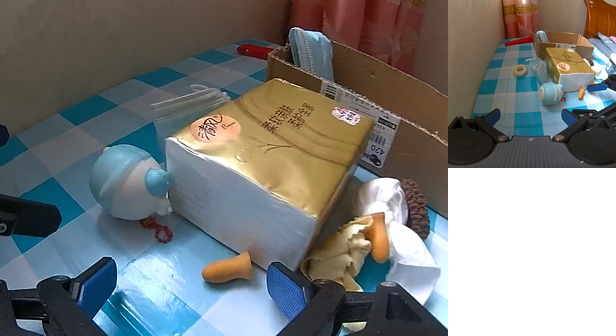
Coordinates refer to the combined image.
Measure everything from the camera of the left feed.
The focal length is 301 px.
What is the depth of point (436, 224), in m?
0.199
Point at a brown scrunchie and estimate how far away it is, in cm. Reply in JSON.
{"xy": [414, 206], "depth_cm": 16.7}
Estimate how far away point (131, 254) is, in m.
0.182
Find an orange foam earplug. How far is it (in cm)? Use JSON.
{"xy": [226, 270], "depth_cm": 16.3}
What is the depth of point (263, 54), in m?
0.429
